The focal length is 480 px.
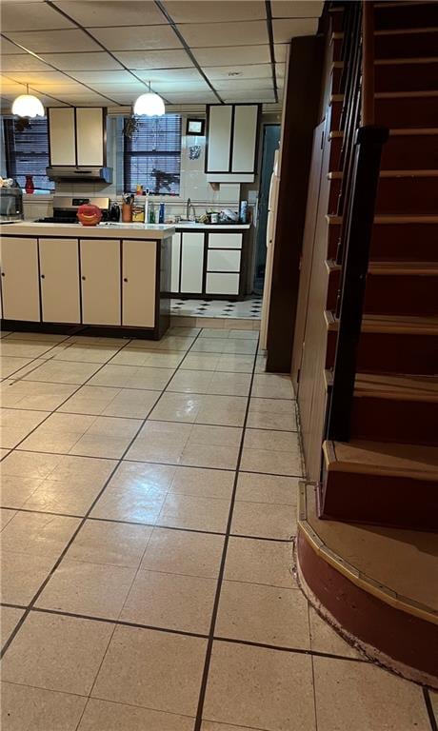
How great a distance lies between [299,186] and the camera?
3.43 meters

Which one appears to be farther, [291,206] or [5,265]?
[5,265]

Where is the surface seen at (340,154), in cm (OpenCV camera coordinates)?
(55, -96, 219)

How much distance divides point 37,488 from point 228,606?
1.05m

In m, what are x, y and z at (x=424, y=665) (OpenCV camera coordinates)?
(0.56, 0.82, 1.30)

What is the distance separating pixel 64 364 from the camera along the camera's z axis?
388 centimetres

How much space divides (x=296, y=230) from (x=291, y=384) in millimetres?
1124

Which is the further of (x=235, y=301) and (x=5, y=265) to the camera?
(x=235, y=301)

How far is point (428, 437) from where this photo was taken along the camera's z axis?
1772mm

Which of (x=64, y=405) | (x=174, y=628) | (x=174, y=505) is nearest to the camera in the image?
(x=174, y=628)

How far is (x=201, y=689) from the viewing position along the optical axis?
1.26 m

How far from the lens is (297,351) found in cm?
323

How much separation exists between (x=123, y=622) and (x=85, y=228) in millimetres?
3733

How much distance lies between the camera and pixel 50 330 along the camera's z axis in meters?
4.77

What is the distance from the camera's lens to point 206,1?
9.84 feet

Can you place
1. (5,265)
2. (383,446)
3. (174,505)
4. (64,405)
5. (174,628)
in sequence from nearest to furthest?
(174,628) → (383,446) → (174,505) → (64,405) → (5,265)

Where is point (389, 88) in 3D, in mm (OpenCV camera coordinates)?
(968, -1572, 2715)

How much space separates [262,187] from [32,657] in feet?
22.9

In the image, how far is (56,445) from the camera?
2.52 meters

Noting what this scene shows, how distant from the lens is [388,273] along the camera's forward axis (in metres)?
2.02

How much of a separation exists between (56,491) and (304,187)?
2.61 metres

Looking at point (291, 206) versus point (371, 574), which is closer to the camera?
point (371, 574)

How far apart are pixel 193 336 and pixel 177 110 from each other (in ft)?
11.7
